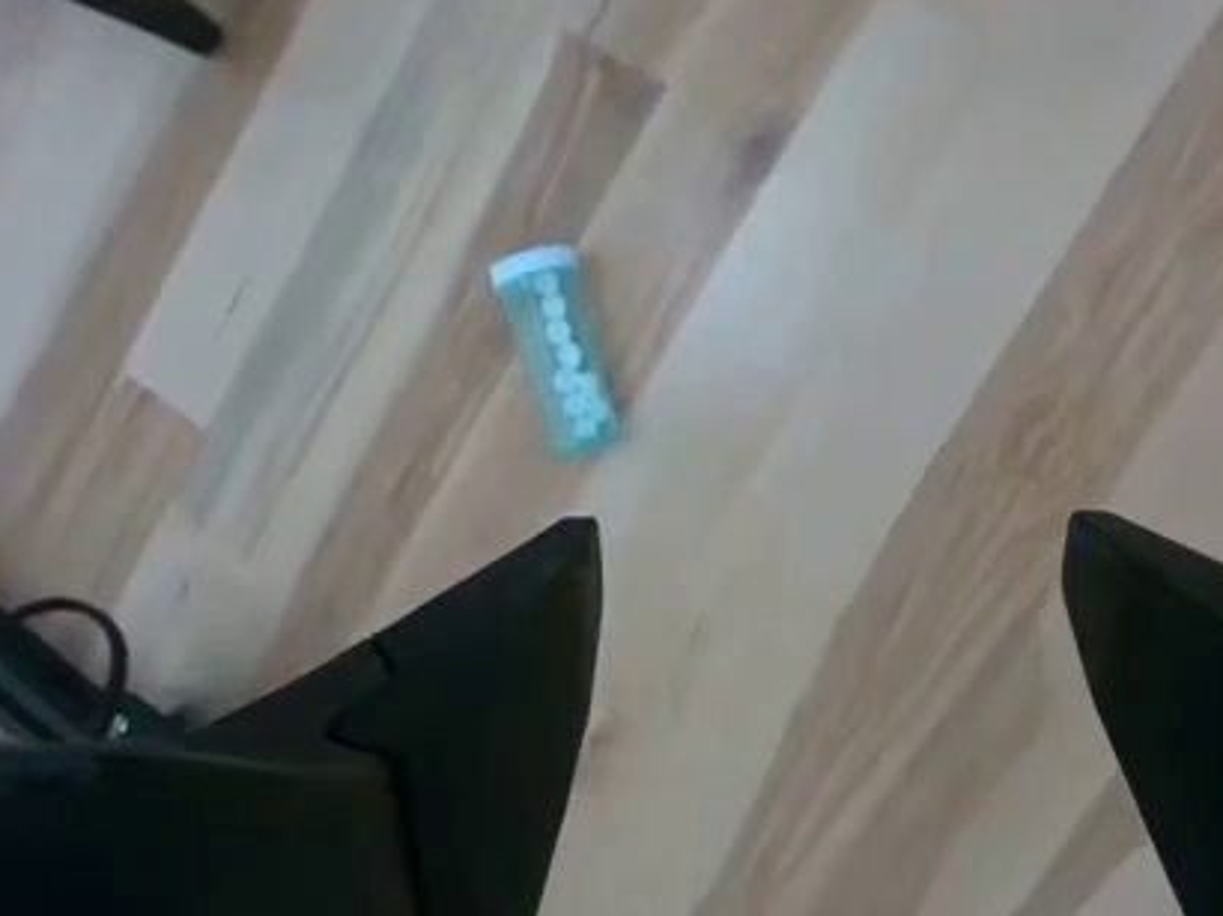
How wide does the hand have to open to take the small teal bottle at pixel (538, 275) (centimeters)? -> 2.4
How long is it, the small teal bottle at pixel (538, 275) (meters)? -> 0.066
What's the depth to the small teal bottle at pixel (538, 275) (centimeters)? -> 29.2
